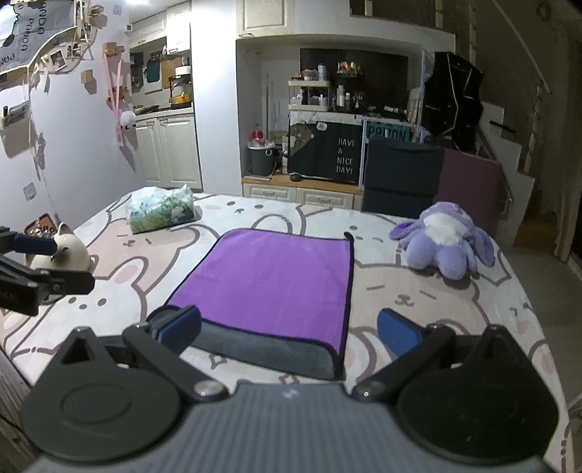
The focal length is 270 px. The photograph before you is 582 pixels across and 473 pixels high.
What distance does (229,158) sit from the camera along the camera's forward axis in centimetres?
231.7

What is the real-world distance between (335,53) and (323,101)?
531 millimetres

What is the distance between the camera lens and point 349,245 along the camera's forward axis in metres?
0.575

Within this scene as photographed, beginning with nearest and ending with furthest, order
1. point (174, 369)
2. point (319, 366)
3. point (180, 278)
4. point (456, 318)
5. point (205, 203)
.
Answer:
point (174, 369)
point (319, 366)
point (456, 318)
point (180, 278)
point (205, 203)

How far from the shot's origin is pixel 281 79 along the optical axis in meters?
2.254

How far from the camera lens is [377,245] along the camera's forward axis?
1.916 ft

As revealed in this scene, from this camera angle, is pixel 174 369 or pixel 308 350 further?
pixel 308 350

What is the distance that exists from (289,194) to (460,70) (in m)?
1.741

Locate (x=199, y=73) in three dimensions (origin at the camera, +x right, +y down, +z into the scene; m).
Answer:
(-0.772, -1.400, 1.951)

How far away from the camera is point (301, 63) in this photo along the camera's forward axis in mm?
2110

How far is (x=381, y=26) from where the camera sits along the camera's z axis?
1.437 meters

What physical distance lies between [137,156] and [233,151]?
1.135m

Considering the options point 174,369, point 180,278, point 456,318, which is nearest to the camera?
point 174,369

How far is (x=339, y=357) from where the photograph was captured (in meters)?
0.324

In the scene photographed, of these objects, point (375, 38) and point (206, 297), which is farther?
point (375, 38)

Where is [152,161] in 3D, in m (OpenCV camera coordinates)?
(-1.465, -0.810, 2.562)

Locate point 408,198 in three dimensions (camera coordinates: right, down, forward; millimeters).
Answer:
(576, -192, 1255)

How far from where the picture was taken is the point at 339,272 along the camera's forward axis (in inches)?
19.62

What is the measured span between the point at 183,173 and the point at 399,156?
212.2 cm

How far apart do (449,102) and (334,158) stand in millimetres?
1041

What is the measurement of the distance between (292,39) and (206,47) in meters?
0.714

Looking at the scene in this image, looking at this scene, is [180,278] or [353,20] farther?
[353,20]

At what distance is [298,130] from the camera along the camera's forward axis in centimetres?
214.4
